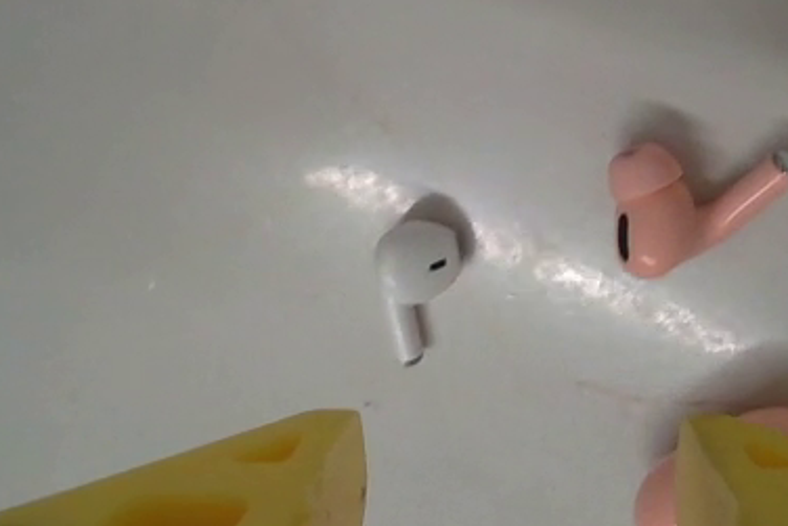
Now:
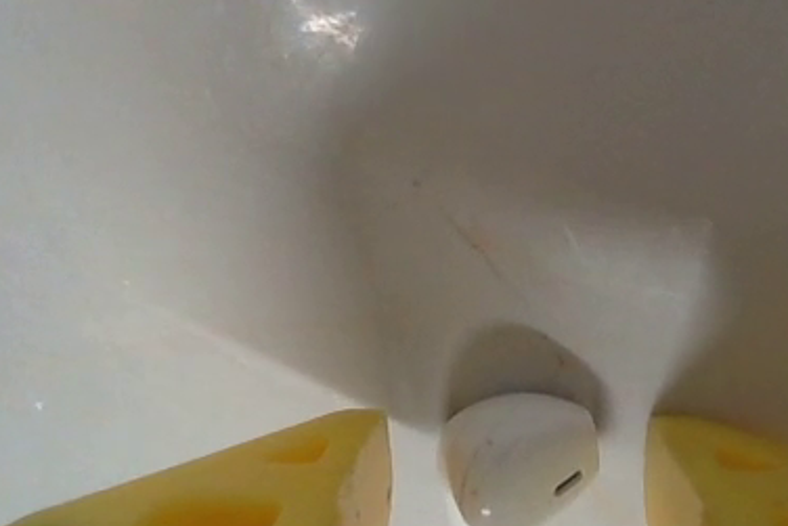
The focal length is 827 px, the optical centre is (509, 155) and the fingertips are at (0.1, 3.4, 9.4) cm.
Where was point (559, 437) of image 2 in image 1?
[433, 238]
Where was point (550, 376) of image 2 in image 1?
[435, 215]
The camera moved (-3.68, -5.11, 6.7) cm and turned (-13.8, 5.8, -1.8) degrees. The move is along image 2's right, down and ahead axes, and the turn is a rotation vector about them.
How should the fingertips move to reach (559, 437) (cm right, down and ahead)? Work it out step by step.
Same point in image 1: (433, 238)
Lens distortion: small
Corrected for the turn = (433, 238) rotated by (13.8, -5.8, 1.8) degrees = (347, 34)
Shift in y = 34 − 437 = -403 px
Pixels from centre = 34 − 155 = -121 px
Depth = (focal length × move down − pixels from centre × move ahead) / shift = (827 × (-5.11) − (-121) × 6.7) / (-403) = (-4225.97 − (-810.7)) / (-403) = -3415.27 / (-403) = 8.5 cm
Right of the camera = (x − centre x) × depth / focal length = (559 − 509) × 8.5 / 827 = 0.5 cm
Down from the camera = (y − centre y) × depth / focal length = (437 − 155) × 8.5 / 827 = 2.9 cm
From the fingertips = (right, down, depth) − fingertips = (0.5, 2.9, 8.5) − (0.1, 3.4, 9.4) = (0.4, -0.5, -0.9) cm
Between the fingers? yes
